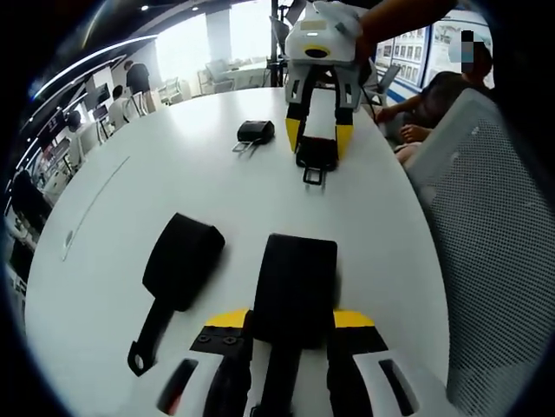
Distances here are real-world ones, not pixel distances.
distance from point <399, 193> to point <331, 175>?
roughly 9.1 cm

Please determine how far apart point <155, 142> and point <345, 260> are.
roughly 45.2 cm

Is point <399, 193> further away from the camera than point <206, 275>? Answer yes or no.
yes

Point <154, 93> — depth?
roughly 229.9 cm

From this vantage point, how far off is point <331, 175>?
roughly 21.5 cm

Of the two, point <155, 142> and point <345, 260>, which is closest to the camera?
point <345, 260>

